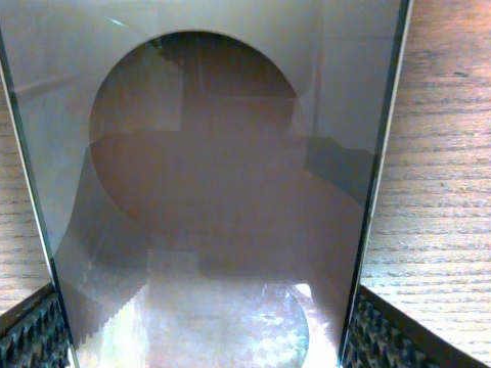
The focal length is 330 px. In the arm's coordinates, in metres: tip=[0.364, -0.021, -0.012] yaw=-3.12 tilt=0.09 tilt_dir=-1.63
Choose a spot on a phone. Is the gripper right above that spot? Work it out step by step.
Phone: pixel (211, 174)
Where the gripper would land: (209, 301)
Offset right in the image ≈ 0.000 m
Offset up in the image ≈ 0.042 m
Image right, in the arm's axes = (cos(yaw), sin(yaw)) = (cos(-3.12), sin(-3.12)) = (-1.000, -0.022)
Image up, in the arm's axes = (-sin(yaw), cos(yaw)) = (0.022, -1.000)
Move = offset right × image right + offset up × image up = 0.000 × (-1.000, -0.022) + 0.042 × (0.022, -1.000) = (0.001, -0.042) m
Goal = tip + move = (0.364, -0.021) + (0.001, -0.042) = (0.365, -0.063) m
Distance to move = √(0.001² + (-0.042)²) = 0.042 m
Lined up (within 0.02 m)? 0.042 ≥ 0.02, so no
